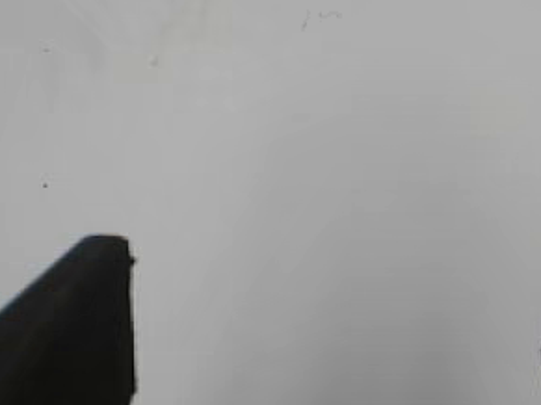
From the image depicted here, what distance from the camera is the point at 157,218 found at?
1.285ft

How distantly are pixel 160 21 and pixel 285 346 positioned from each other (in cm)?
17.4

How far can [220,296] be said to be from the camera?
1.235 ft

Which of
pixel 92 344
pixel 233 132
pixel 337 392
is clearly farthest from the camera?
pixel 233 132

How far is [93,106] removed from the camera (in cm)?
41.7

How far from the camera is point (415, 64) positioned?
44.4 cm

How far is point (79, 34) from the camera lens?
1.434 feet

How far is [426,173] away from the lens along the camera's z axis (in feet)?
1.352

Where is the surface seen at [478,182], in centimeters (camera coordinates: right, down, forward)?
(9.5, -0.9, 41.2)

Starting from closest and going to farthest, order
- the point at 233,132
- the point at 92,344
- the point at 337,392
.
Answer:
the point at 92,344, the point at 337,392, the point at 233,132

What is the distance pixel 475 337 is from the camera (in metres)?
0.375

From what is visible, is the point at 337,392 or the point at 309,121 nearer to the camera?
the point at 337,392

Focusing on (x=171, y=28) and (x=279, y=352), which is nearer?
(x=279, y=352)

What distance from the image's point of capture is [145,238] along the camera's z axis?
1.268 ft

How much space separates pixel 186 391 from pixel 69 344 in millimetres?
265

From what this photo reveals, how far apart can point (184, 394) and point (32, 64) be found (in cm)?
17.1

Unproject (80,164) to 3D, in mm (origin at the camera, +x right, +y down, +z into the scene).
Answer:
(-81, -17, 402)

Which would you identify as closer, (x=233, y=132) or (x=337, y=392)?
(x=337, y=392)

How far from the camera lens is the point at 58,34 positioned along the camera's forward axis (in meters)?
0.436

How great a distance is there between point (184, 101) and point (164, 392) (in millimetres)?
134

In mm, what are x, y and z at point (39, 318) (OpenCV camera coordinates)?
(-23, 12, 98)

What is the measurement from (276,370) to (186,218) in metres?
0.075

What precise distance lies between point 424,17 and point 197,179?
0.151m
